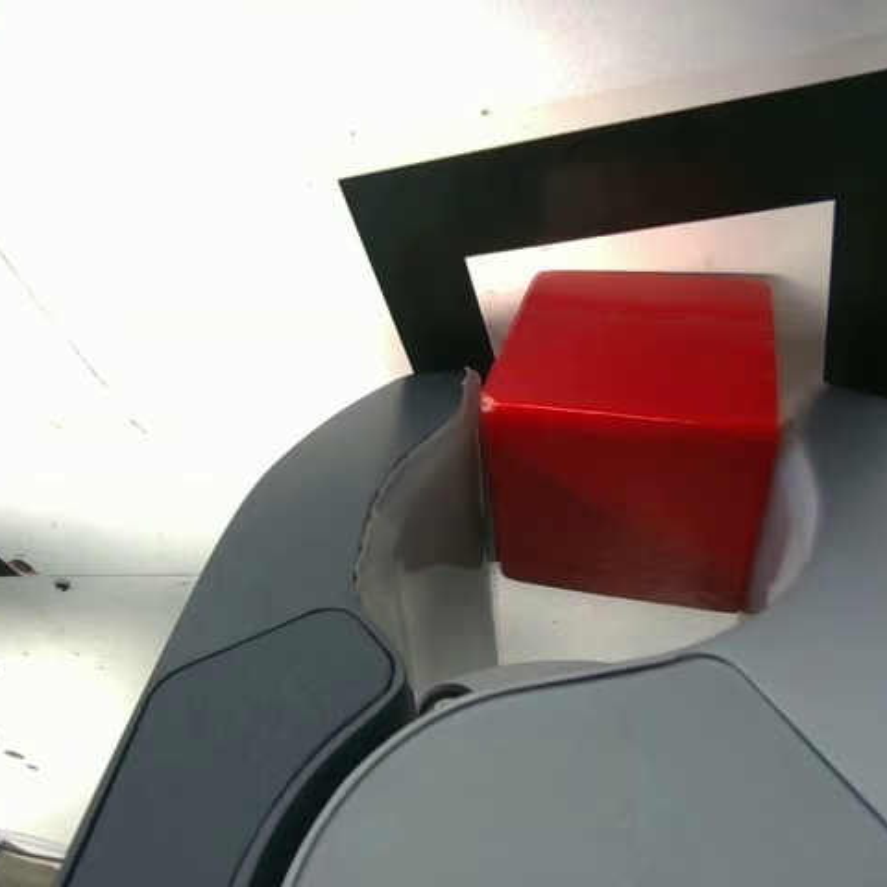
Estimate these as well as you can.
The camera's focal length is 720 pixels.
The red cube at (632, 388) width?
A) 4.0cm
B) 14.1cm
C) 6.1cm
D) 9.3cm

A

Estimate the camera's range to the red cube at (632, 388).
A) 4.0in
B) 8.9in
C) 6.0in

A

